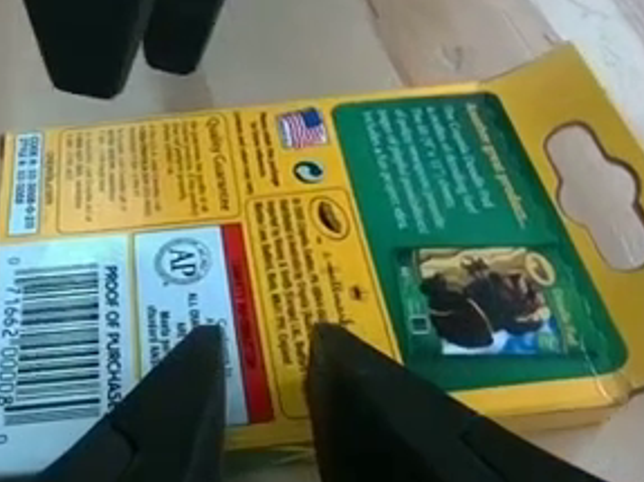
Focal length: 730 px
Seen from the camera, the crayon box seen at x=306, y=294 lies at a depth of 11.2 cm.
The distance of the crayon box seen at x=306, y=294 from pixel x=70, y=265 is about 3.6 cm.
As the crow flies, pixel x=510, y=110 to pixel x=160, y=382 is 8.1 cm.
